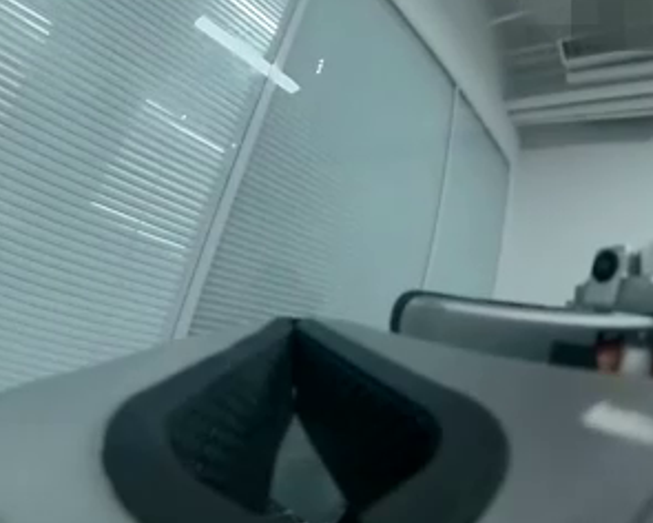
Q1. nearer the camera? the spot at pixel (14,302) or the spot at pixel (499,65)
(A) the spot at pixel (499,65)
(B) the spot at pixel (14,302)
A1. (B)

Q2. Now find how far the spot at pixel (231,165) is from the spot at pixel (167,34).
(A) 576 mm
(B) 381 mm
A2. (B)

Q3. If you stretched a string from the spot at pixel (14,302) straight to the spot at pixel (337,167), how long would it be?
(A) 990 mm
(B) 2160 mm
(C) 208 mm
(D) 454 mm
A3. (A)

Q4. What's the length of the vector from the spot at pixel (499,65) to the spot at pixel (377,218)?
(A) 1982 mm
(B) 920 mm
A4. (A)

